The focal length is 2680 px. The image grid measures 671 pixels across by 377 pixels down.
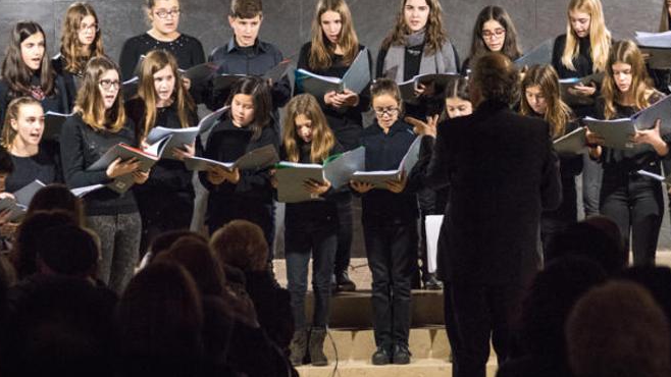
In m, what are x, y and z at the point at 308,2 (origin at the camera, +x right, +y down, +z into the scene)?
(-0.20, -1.37, 19.71)

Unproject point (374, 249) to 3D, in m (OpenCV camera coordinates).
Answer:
(0.21, 0.32, 14.15)

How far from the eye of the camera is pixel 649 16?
19.7 metres

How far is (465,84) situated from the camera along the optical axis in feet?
46.5

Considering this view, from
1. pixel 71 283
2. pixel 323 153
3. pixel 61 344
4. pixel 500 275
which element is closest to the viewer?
pixel 61 344

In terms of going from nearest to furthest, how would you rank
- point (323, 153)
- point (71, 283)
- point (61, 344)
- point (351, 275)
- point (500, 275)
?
point (61, 344) → point (71, 283) → point (500, 275) → point (323, 153) → point (351, 275)

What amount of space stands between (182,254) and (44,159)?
21.1ft

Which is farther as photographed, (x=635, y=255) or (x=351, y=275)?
(x=351, y=275)

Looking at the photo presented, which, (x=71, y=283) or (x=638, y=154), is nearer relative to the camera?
(x=71, y=283)

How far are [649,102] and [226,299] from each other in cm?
686

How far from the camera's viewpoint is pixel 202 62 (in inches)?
638

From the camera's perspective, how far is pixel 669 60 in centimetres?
1507

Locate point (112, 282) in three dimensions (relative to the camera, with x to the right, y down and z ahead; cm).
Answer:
(-115, 49, 1389)

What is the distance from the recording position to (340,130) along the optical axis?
15.3 metres

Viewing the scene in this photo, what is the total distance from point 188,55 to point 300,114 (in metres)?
1.83

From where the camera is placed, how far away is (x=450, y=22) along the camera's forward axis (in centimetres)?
1976

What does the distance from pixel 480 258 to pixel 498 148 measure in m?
0.44

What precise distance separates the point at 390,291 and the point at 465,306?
11.8ft

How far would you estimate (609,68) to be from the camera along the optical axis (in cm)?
1499

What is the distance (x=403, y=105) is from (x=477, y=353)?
4.67 metres

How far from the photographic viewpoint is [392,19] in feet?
64.3

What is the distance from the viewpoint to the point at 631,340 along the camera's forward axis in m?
5.56

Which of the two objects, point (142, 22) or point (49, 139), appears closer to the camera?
point (49, 139)
